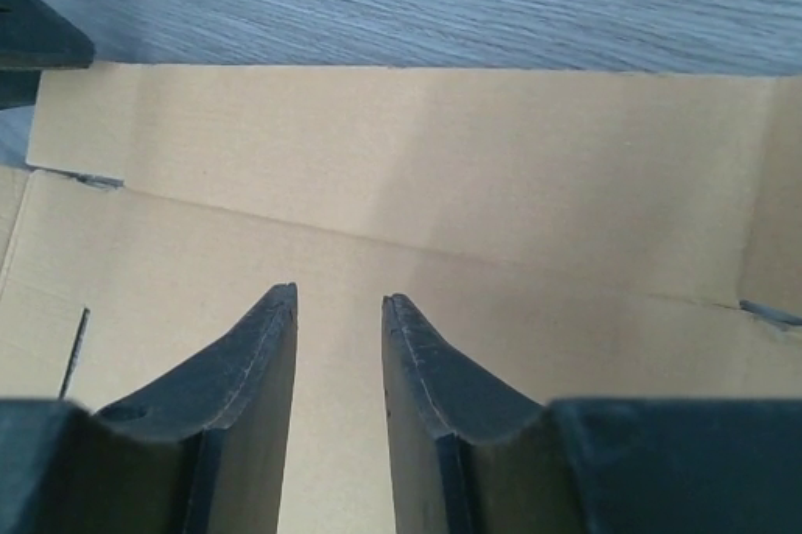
Q: left or right for the cardboard near (583, 224)
A: right
Q: Depth of the cardboard near (583, 224) from the viewer? Answer in centimetres. Digits only.
A: 17.9
